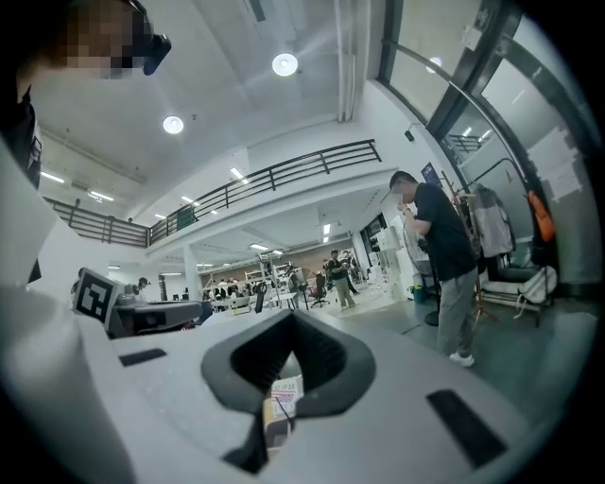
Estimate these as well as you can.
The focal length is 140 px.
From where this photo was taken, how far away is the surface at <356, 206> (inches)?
Around 160.0 in.
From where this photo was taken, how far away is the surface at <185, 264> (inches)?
Around 122.5 in.
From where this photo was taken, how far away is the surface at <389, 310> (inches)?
Around 87.6 in.
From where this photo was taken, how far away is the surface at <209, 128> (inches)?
Around 105.8 in.
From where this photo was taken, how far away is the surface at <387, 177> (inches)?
Around 97.4 in.
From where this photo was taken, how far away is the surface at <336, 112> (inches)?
Around 116.9 in.
